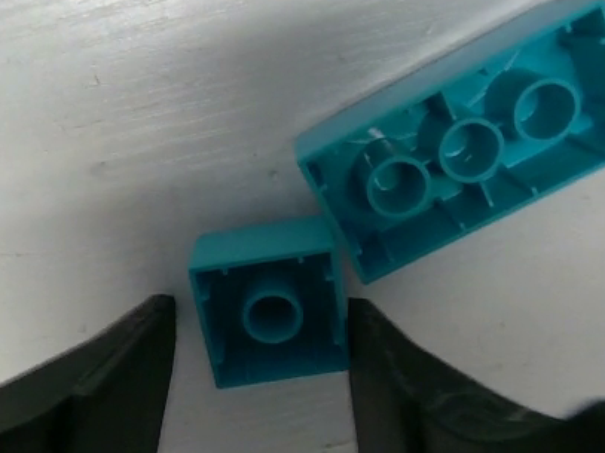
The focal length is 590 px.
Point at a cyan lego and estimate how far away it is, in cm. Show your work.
Position in the image: (526, 109)
Edge pixels: (440, 59), (515, 209)
Size in pixels = √((515 - 440)² + (209 - 59)²) = 168 px
Actual size ≈ 3.5 cm
Distance = focal length · actual size / size in pixels = 590 · 3.5 / 168 = 12.3 cm
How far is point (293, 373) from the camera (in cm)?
13.4
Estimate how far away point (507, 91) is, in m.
0.113
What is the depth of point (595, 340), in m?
0.159
